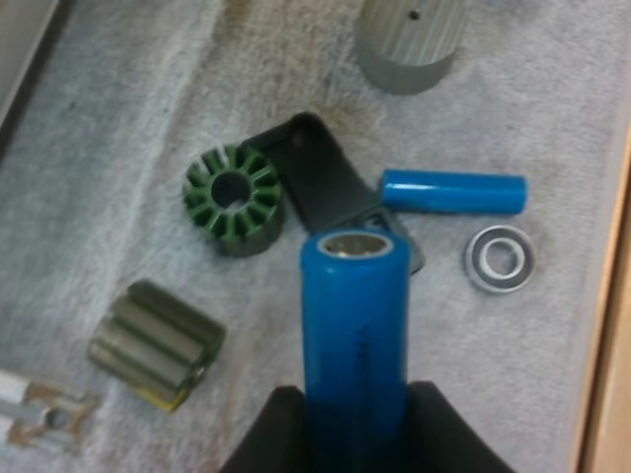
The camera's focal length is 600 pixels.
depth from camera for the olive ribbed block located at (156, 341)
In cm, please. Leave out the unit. 22.7
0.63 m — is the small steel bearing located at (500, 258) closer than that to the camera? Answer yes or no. Yes
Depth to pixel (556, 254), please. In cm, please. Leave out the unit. 27.0
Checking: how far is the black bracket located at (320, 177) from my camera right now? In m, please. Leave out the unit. 0.262
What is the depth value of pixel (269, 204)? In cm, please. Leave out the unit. 24.2
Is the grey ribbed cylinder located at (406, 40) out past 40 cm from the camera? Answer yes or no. No
